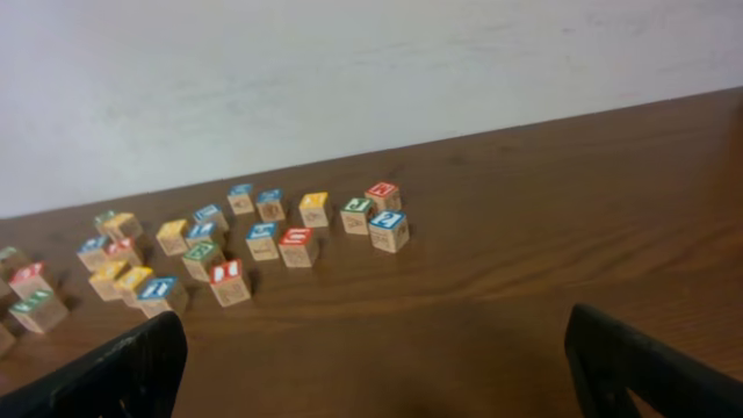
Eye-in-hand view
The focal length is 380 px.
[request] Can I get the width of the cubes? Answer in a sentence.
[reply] I'd say 3.2 centimetres.
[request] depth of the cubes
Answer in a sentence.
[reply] The depth is 40.2 centimetres.
